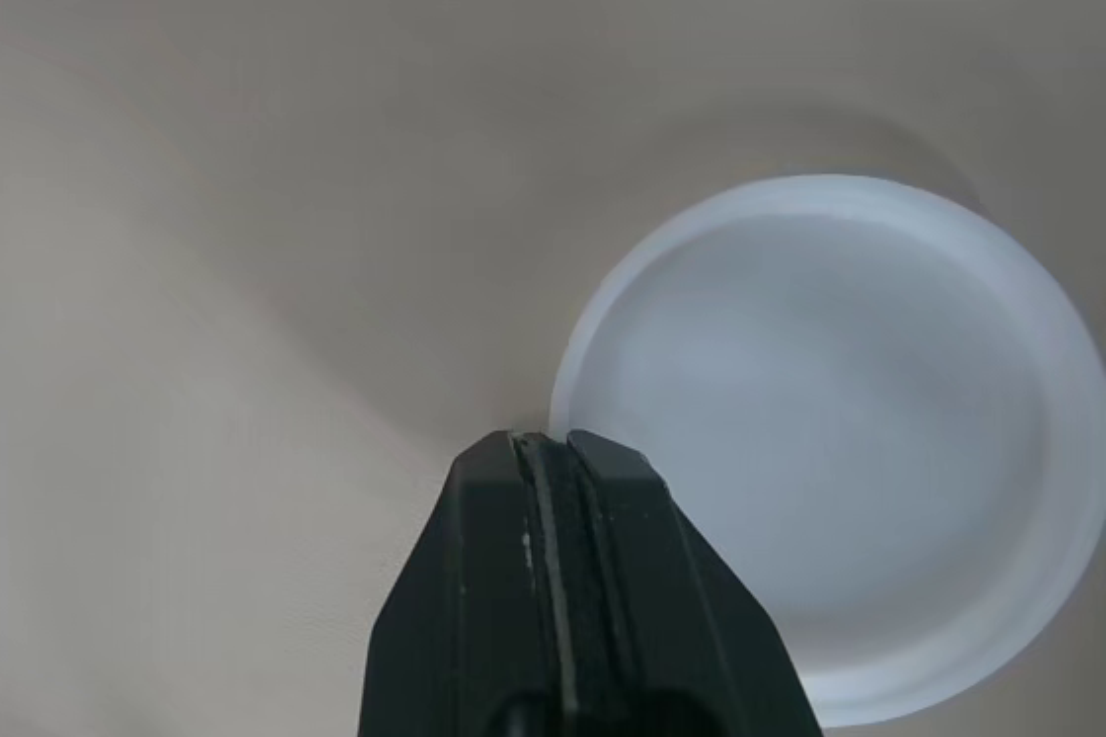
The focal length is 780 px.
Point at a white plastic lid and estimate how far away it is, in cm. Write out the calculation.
Location: (858, 386)
Endpoints: (675, 219), (1048, 619)
Size in the image = sqrt((1048 - 675)**2 + (619 - 219)**2) = 547 px
True size ~ 6.7 cm
Depth = focal length * true size / size in the image = 780 * 6.7 / 547 = 9.6 cm
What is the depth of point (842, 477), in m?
0.096
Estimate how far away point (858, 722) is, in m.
0.095
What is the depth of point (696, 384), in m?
0.097
